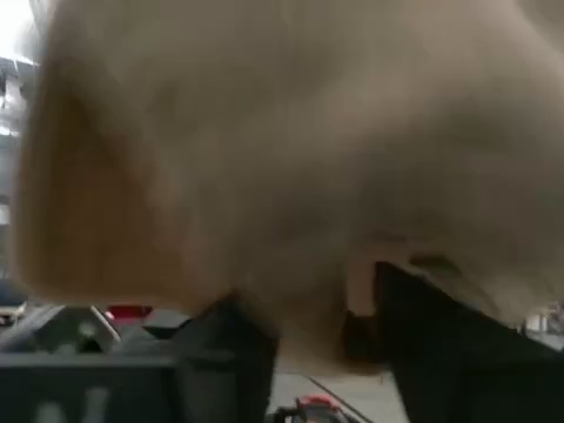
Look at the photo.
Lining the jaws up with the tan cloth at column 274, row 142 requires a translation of 0.6 inches left and 1.7 inches up.
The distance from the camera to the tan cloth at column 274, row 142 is 3.1 inches.
